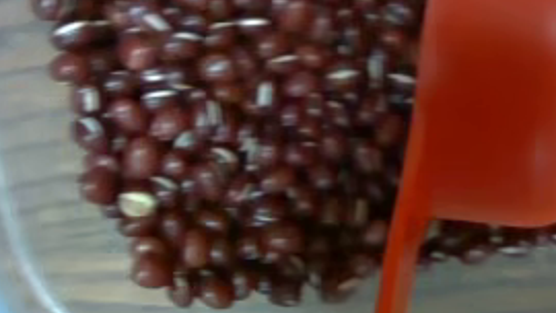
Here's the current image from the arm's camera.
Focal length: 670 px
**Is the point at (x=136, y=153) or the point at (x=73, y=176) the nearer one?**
The point at (x=136, y=153).

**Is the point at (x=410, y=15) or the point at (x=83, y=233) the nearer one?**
The point at (x=410, y=15).

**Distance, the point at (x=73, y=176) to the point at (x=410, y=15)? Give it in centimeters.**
9.8 cm.

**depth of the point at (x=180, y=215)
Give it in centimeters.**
13.4 cm.

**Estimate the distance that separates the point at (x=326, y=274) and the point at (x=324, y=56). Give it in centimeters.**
4.2 cm.

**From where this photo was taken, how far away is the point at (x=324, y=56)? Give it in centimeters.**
12.3 cm.

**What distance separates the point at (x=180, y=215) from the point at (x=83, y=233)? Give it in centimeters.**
5.5 cm.

